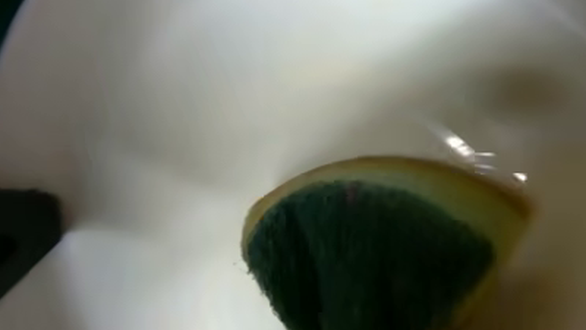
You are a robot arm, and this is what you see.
Find the distance between pixel column 57, row 141 and pixel column 303, row 43. Answer in cm. about 7.6 centimetres
In the actual world, pixel column 240, row 326 is how far from pixel column 240, row 77? Answer in cm. about 6.7 centimetres
How far from pixel column 160, row 175 is pixel column 235, row 49? Answer in cm. about 4.0 centimetres
